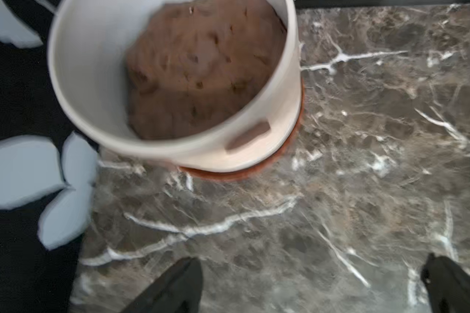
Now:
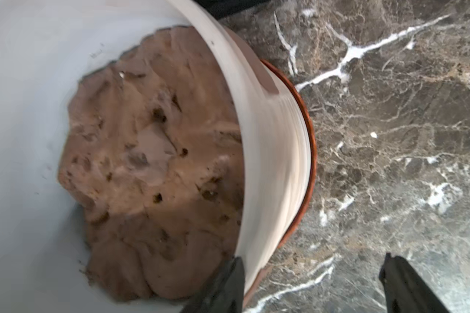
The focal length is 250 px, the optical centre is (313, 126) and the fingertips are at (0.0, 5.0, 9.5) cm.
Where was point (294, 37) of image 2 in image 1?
[303, 37]
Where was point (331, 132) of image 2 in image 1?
[315, 105]
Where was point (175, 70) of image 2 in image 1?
[235, 14]
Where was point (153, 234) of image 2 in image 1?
[187, 108]
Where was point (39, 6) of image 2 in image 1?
out of view
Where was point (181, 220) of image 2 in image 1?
[212, 99]
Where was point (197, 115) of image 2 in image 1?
[242, 42]
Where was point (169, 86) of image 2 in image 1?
[228, 21]
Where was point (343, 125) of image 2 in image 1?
[325, 102]
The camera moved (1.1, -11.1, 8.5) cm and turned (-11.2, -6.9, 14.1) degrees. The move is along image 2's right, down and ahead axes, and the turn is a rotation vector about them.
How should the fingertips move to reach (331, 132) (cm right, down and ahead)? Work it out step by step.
Same point in image 1: (315, 105)
Lens distortion: small
With the camera's turn undone = (315, 105) rotated by (11.2, 6.9, -14.1) degrees = (334, 51)
Disparity in y = 51 − 132 = -81 px
Pixels from centre = 51 − 126 = -75 px
Depth = (focal length × move down − pixels from centre × move ahead) ÷ disparity = (250 × (-11.1) − (-75) × 8.5) ÷ (-81) = (-2775 − (-637.5)) ÷ (-81) = -2137.5 ÷ (-81) = 26.4 cm
Right of the camera = (x − centre x) × depth ÷ focal length = (331 − 313) × 26.4 ÷ 250 = 1.9 cm
Down from the camera = (y − centre y) × depth ÷ focal length = (132 − 126) × 26.4 ÷ 250 = 0.6 cm
Offset = (right, down, depth) − fingertips = (1.9, 0.6, 26.4) − (0.0, 5.0, 9.5) = (1.9, -4.4, 16.9) cm
Between the fingers? no
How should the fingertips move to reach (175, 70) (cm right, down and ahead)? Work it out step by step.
Same point in image 1: (235, 14)
Lens distortion: small, but non-square pixels can throw off triangulation
Depth ≈ 17.7 cm
Right of the camera ≈ -9.7 cm
Down from the camera ≈ -3.7 cm
Offset = (right, down, depth) − fingertips = (-9.7, -3.7, 17.7) − (0.0, 5.0, 9.5) = (-9.7, -8.7, 8.2) cm
Between the fingers? no
